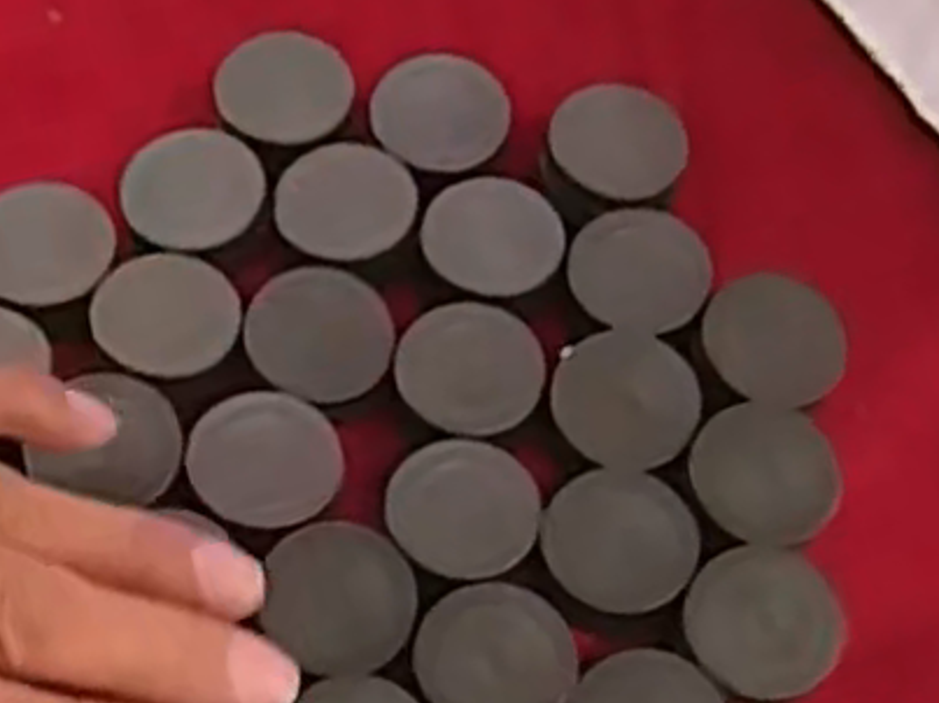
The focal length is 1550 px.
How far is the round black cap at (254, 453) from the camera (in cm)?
33.1
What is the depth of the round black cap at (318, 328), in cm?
34.4
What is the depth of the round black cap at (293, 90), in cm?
37.4
